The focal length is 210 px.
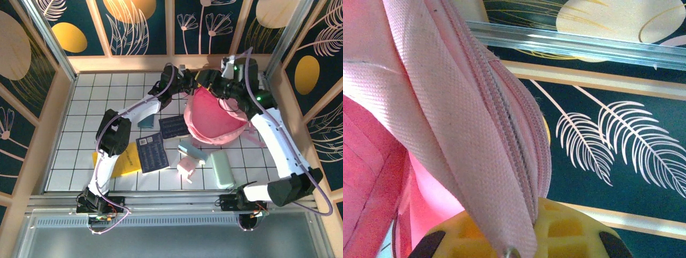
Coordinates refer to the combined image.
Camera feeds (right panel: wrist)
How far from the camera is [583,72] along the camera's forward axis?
55.9 centimetres

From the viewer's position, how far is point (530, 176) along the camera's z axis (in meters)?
0.075

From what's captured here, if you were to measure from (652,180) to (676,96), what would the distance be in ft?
0.738

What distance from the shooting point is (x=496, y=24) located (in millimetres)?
535

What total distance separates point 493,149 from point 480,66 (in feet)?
0.098

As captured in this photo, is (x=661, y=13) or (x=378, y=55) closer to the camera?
(x=378, y=55)

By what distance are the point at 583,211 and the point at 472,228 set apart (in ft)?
1.808

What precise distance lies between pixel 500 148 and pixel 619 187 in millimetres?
572

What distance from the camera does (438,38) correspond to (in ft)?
0.228

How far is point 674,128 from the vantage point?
540mm

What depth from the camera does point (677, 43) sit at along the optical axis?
493 millimetres

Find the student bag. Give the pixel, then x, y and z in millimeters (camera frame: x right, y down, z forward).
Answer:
[450, 107], at (-19, -7, 64)

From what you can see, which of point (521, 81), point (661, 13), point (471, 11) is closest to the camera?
point (661, 13)

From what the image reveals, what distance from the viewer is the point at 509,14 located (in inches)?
19.09

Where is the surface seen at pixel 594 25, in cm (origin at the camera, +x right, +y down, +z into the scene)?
(18.5, -23.6, 47.5)

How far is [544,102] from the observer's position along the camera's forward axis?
22.25 inches

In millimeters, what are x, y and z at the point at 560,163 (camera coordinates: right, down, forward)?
(125, 88, 559)

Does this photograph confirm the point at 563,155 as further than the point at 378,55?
Yes
